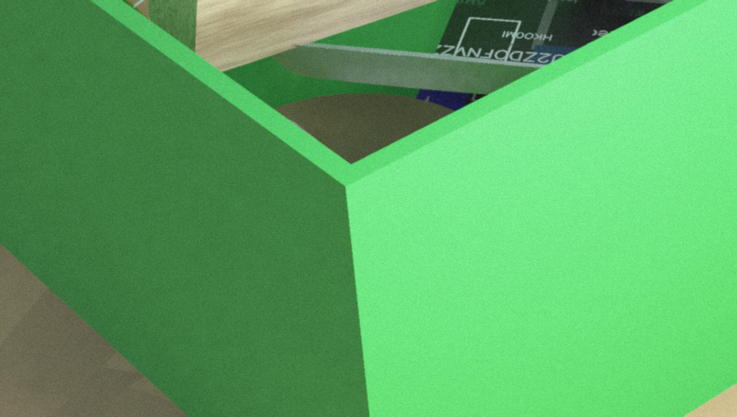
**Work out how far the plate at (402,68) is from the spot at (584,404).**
7.8 inches or so.

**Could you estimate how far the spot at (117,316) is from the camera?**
I'd estimate 41.6 inches.

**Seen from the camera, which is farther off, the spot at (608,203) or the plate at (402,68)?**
I think the plate at (402,68).

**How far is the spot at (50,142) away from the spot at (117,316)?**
Looks like 3.6 inches.

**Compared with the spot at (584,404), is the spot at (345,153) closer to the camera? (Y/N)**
N

